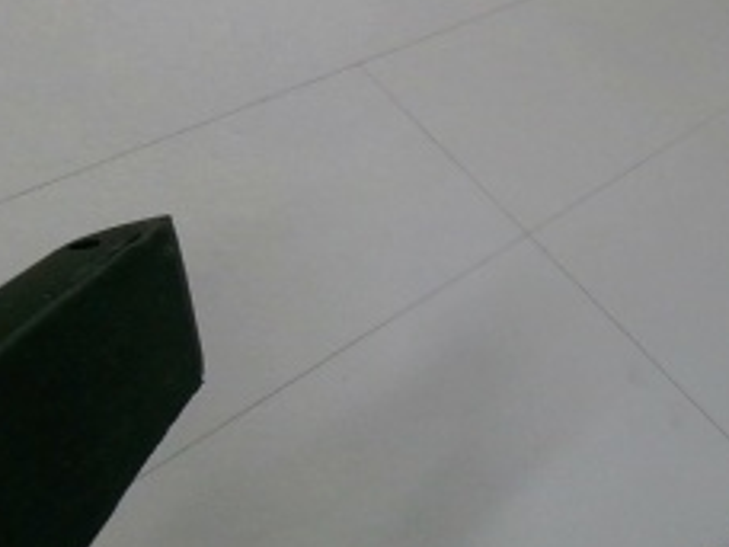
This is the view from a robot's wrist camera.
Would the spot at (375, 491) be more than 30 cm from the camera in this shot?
no
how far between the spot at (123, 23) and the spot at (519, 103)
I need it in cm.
14.2 cm
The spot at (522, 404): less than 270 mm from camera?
yes
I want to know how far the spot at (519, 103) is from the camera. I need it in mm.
257 mm
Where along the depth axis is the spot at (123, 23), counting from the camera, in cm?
26.2 cm
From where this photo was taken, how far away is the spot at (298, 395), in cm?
18.7 cm
